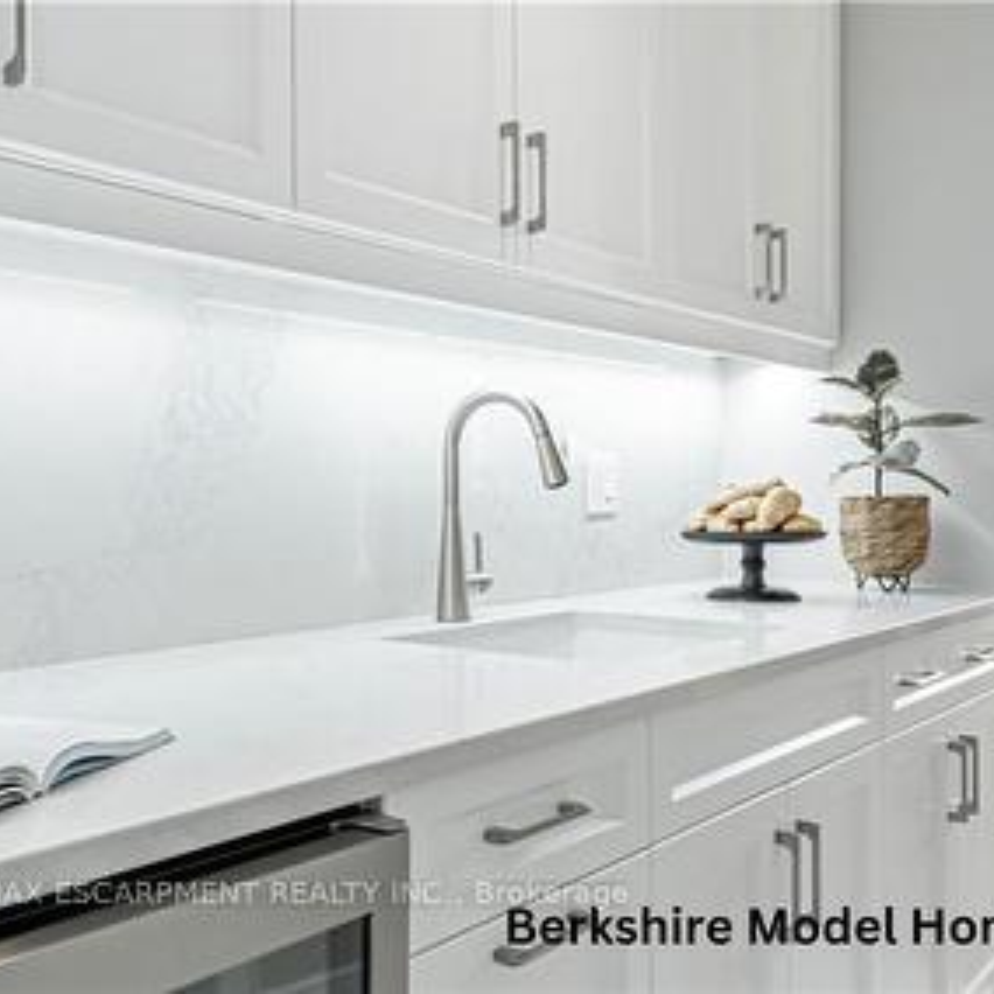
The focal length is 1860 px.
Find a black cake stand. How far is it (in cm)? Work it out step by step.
Location: (754, 565)
Endpoints: (684, 537), (817, 540)
Apparent size = √((817 - 684)² + (540 - 537)²) = 133 px
Actual size ≈ 21.1 cm
Depth = focal length · actual size / apparent size = 1860 · 21.1 / 133 = 295.1 cm
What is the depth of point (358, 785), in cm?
157.1
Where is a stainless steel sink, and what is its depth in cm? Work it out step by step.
Location: (586, 635)
Endpoints: (397, 638), (754, 635)
Apparent size = √((754 - 397)² + (638 - 635)²) = 357 px
Actual size ≈ 51.9 cm
Depth = focal length · actual size / apparent size = 1860 · 51.9 / 357 = 270.4 cm
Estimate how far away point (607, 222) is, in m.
2.47
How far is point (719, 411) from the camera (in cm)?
337.7
